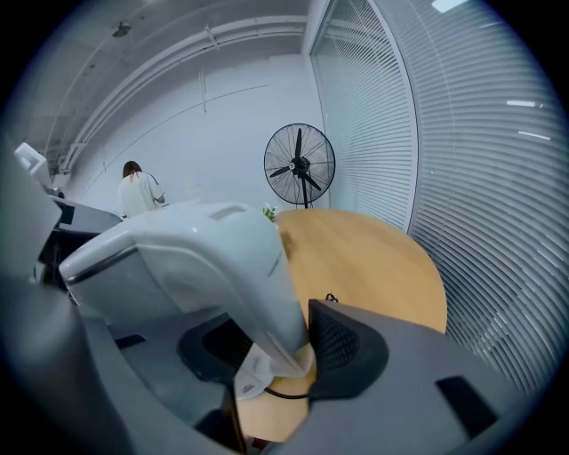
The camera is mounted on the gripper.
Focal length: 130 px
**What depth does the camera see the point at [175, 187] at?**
Approximately 158.5cm.

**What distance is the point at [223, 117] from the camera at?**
Approximately 128.8cm.

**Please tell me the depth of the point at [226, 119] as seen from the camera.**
Approximately 130.2cm.

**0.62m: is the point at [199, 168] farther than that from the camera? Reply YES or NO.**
YES.

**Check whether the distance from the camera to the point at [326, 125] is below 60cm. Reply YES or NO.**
NO.

